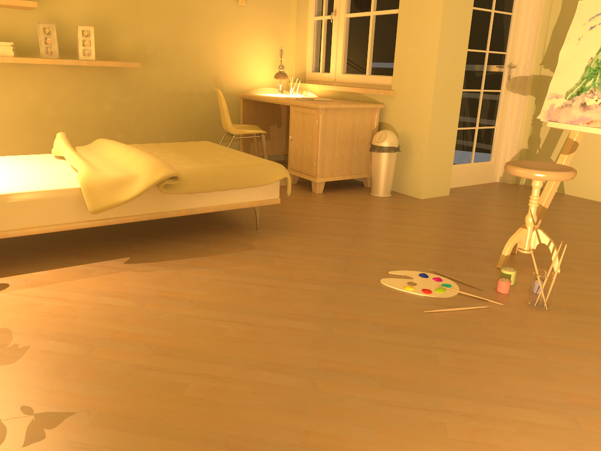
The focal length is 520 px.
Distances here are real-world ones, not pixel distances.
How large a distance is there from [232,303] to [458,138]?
3138 mm

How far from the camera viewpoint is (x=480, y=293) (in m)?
2.47

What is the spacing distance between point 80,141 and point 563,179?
3817mm

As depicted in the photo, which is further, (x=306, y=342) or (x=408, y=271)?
(x=408, y=271)

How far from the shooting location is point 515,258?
2973mm

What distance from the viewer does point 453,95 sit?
13.7 ft

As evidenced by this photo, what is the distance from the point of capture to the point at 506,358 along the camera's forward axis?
191cm

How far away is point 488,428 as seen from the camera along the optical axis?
1.52m

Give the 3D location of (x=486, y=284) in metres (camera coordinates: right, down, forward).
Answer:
(0.92, 0.29, 2.58)

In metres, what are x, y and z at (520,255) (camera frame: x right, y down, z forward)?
(1.27, 0.18, 3.01)

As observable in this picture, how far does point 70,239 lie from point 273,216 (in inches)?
50.8

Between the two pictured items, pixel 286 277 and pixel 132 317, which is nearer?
pixel 132 317

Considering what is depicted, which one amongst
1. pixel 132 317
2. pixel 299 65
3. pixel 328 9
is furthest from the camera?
pixel 299 65

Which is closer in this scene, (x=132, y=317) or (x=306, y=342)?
(x=306, y=342)

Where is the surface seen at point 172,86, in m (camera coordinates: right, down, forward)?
(-1.20, -1.30, 4.88)

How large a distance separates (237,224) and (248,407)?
1.91m

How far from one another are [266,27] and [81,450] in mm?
4682

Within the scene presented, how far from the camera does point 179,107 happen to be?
4.97m

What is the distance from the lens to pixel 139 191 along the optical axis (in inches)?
102

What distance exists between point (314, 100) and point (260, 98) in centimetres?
57

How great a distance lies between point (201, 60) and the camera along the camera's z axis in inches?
196

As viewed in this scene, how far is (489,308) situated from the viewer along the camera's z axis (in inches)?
90.9

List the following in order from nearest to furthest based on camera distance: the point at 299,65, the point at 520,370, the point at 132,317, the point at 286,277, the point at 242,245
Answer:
1. the point at 520,370
2. the point at 132,317
3. the point at 286,277
4. the point at 242,245
5. the point at 299,65
